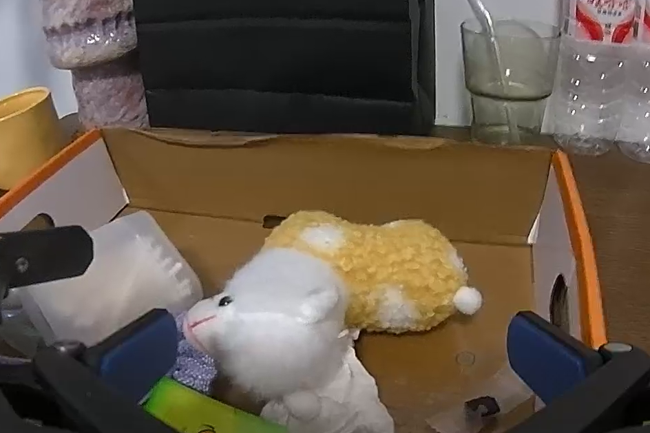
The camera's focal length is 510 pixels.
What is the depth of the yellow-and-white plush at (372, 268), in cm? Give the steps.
Real size ≈ 5.2 cm
Edges: (367, 330), (377, 225)
Size in pixels = √((377 - 367)² + (330 - 225)²) = 105 px
Depth = focal length · real size / size in pixels = 510 · 5.2 / 105 = 25.3 cm
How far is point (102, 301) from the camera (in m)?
0.233
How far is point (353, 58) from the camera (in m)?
0.378
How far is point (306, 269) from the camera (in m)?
0.210
